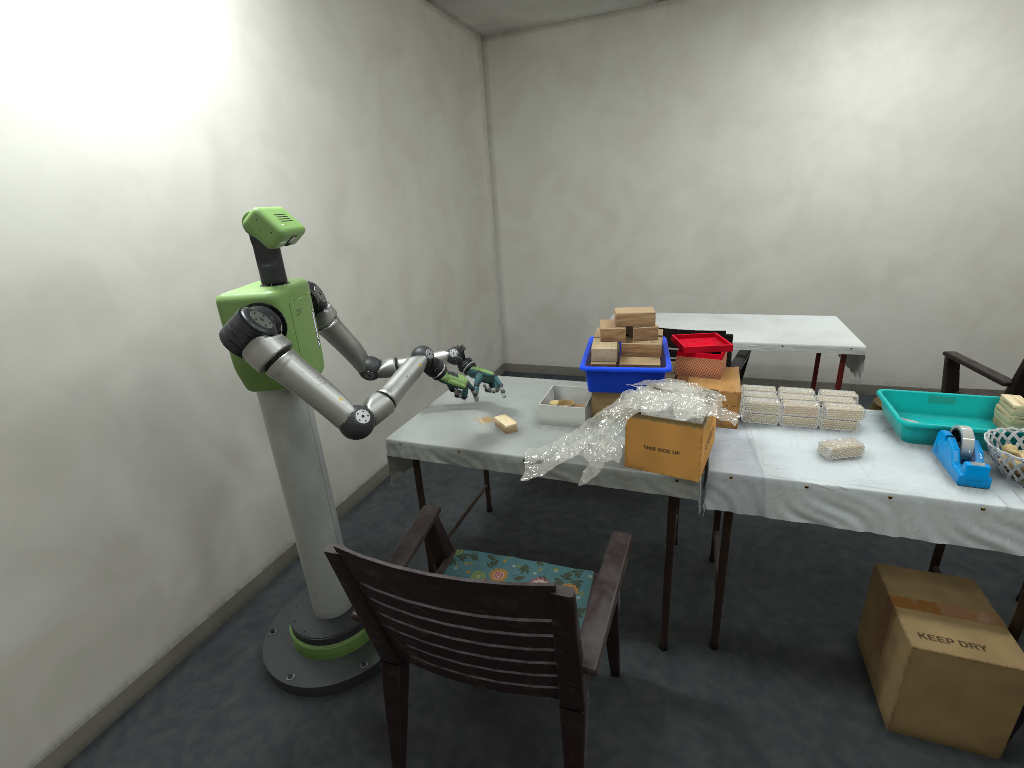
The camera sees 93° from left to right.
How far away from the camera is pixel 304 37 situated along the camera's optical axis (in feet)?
7.052

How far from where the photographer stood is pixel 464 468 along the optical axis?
2.995 meters

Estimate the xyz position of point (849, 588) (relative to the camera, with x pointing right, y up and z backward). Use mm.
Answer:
(1336, -809, -1934)

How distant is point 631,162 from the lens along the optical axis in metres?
3.664

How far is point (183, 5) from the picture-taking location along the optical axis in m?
1.658

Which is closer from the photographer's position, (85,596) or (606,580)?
(606,580)

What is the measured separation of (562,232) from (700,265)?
1.119m

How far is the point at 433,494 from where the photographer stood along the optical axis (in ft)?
9.011

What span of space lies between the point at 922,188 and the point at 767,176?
0.914m

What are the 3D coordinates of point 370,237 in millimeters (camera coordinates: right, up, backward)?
(-773, 800, -2669)

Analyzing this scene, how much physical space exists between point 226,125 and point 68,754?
214.3 cm

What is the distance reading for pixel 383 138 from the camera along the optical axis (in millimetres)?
2714

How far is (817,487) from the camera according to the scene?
1.342 m

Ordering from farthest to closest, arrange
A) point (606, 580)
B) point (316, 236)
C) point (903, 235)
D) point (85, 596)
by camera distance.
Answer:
1. point (903, 235)
2. point (316, 236)
3. point (85, 596)
4. point (606, 580)

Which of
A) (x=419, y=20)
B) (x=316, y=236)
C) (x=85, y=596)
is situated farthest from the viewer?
(x=419, y=20)

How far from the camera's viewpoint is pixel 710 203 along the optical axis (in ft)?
11.732

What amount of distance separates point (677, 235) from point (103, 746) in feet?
13.297

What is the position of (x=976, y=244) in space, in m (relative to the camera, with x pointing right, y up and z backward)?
(2.977, 0.894, -3.131)

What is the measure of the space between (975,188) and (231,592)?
4.649 meters

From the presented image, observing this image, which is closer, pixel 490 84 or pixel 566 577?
pixel 566 577

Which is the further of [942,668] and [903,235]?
[903,235]

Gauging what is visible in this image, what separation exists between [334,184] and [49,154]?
116.4cm

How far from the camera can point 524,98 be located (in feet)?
12.369
